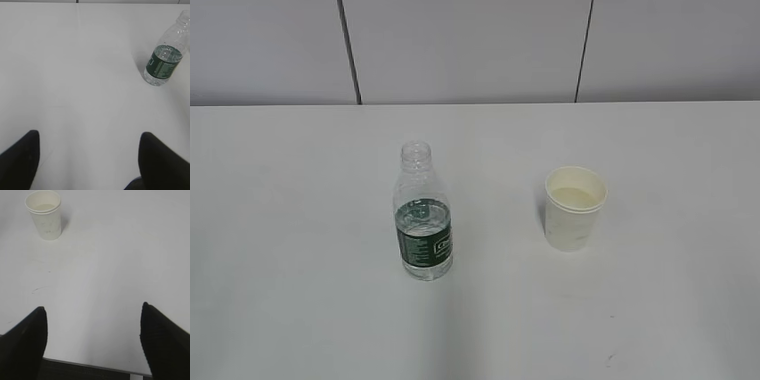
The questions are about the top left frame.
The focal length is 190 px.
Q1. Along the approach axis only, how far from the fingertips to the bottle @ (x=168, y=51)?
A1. 30.7 centimeters

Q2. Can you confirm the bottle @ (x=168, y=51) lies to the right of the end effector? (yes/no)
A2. yes

